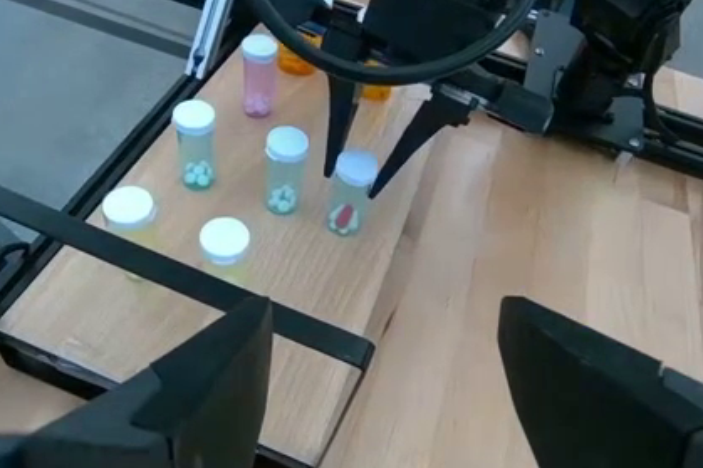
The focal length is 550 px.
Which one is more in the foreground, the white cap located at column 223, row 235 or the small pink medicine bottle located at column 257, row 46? the white cap
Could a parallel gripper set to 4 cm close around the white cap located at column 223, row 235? yes
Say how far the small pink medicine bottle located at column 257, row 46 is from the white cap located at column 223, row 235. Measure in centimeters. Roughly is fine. 17 cm
